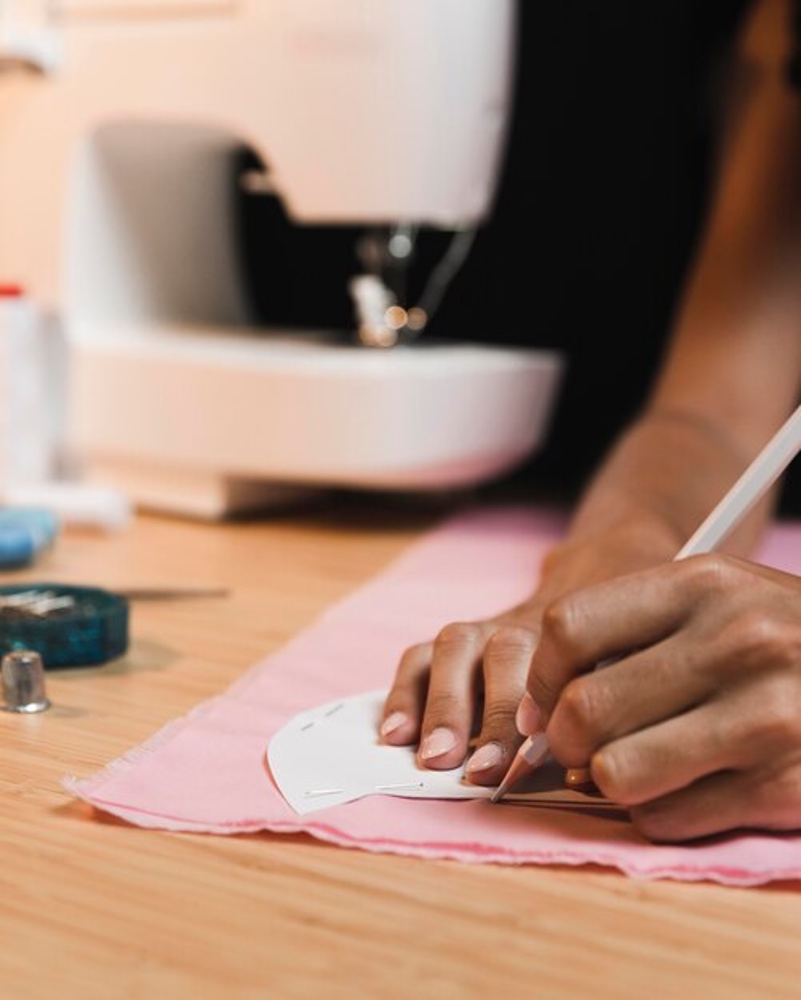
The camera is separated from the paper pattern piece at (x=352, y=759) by 63 cm.
